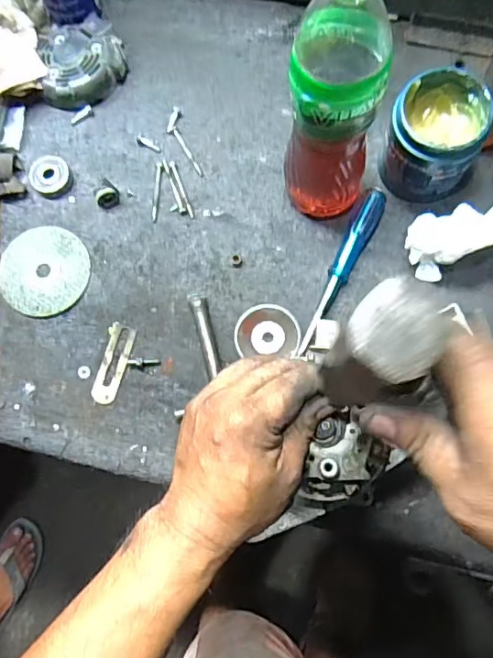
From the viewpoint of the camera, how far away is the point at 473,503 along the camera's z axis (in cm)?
22.0

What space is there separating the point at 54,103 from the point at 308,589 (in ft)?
3.771

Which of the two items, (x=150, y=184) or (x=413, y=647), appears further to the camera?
(x=413, y=647)

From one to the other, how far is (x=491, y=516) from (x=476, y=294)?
0.370 meters

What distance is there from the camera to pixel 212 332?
1.802 ft

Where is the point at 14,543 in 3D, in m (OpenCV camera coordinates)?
(-0.560, 0.518, 1.256)

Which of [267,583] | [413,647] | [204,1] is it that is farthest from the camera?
[267,583]

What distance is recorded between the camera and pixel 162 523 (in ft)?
1.116

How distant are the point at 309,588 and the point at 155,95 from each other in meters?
1.120

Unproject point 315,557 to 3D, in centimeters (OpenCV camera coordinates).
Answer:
(16.6, 54.7, 124.7)

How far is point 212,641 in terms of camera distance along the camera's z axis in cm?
72.7

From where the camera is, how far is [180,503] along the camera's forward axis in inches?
13.47

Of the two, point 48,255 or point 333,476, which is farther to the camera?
point 48,255

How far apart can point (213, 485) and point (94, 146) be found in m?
0.453

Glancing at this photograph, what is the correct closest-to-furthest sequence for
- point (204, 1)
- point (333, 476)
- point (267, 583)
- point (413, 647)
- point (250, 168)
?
point (333, 476) → point (250, 168) → point (204, 1) → point (413, 647) → point (267, 583)

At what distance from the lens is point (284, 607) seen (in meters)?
1.225

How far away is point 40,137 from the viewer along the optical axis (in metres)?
0.620

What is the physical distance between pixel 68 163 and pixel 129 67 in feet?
0.477

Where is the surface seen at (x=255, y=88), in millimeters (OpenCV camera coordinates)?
(10, -285, 617)

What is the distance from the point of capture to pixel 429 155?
1.612ft

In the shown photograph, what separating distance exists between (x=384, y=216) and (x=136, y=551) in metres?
0.416

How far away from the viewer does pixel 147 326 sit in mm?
563

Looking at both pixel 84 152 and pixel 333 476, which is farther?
pixel 84 152
